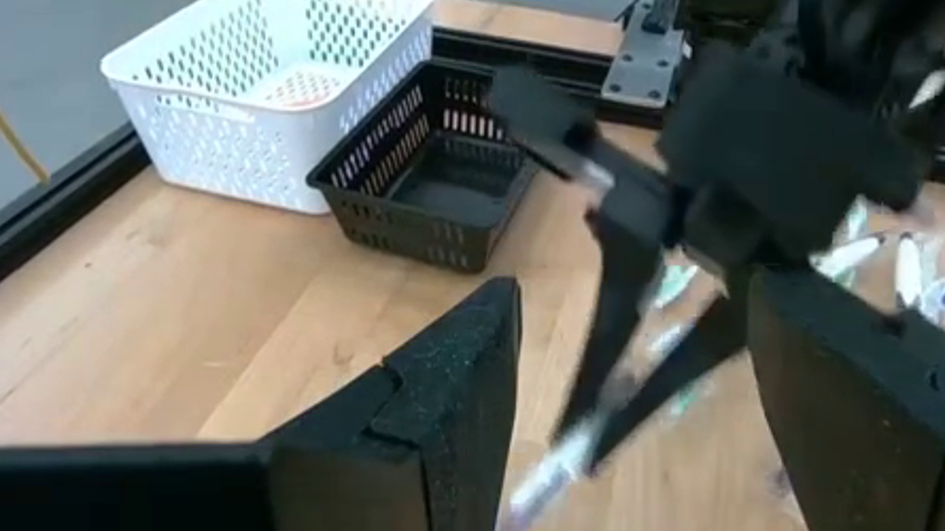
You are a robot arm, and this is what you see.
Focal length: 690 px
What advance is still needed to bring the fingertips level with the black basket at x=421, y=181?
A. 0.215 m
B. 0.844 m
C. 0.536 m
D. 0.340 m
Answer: D. 0.340 m
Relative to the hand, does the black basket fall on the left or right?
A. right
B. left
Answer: B. left
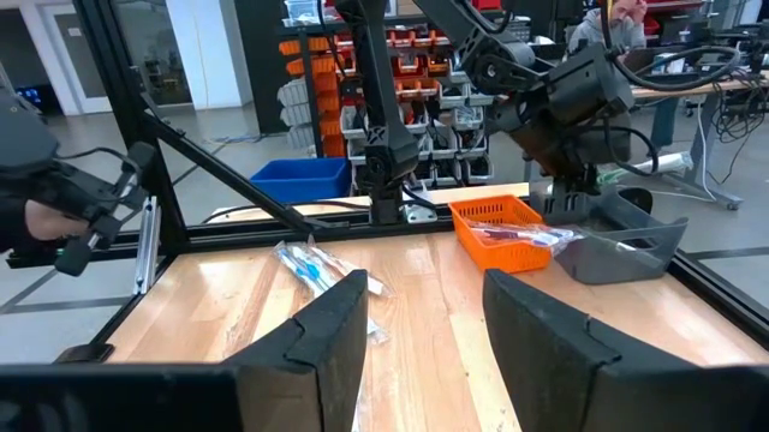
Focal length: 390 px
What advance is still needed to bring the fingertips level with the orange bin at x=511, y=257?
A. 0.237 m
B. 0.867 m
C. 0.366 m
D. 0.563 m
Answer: C. 0.366 m
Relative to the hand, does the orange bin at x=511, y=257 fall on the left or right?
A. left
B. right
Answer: B. right
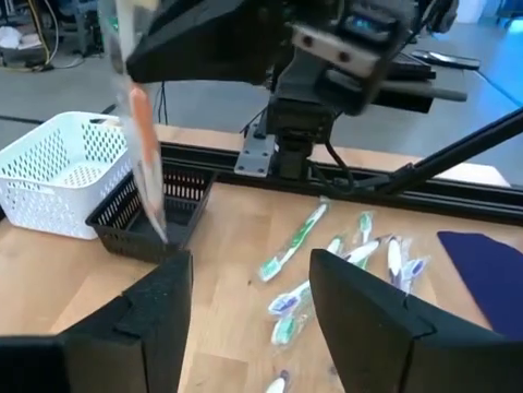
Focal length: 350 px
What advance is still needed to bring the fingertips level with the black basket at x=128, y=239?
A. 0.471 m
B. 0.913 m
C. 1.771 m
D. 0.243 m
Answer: D. 0.243 m
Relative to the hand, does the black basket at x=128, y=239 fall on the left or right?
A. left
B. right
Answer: A. left
